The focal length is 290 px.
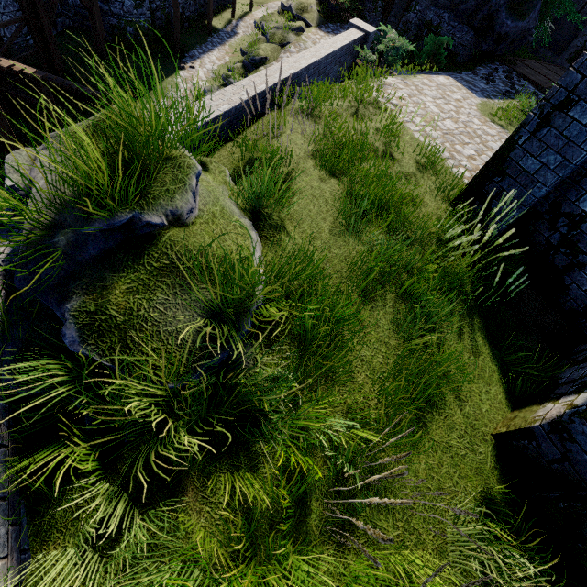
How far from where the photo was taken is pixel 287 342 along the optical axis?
312 centimetres

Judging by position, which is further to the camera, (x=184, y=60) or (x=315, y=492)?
(x=184, y=60)

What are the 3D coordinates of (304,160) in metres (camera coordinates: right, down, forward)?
(0.19, -2.37, 5.26)

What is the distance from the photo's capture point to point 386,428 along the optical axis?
267 cm

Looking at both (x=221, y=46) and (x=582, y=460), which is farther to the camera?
(x=221, y=46)

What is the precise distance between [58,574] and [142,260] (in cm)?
225

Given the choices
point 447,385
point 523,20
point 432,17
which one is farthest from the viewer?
point 432,17

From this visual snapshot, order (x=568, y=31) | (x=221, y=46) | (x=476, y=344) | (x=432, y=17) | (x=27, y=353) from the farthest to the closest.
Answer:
(x=568, y=31)
(x=221, y=46)
(x=432, y=17)
(x=476, y=344)
(x=27, y=353)

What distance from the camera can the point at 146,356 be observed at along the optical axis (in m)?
2.41

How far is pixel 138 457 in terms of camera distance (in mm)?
2201

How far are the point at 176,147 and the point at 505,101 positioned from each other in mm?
13764

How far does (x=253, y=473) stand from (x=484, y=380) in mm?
2874

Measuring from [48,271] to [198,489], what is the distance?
214 centimetres

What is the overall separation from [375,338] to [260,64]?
1591 centimetres

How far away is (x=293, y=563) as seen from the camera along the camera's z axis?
2.15m

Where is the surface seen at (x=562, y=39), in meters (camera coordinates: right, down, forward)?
(18.50, -17.43, 20.17)

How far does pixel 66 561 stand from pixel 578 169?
22.4 ft

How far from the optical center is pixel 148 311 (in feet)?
8.20

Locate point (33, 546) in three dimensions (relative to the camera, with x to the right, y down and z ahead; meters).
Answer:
(-1.90, 1.85, 2.14)

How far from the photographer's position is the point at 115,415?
2.50 meters

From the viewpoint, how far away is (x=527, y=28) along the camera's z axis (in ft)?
46.6

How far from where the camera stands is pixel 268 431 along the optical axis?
8.05 feet

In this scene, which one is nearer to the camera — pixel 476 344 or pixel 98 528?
pixel 98 528
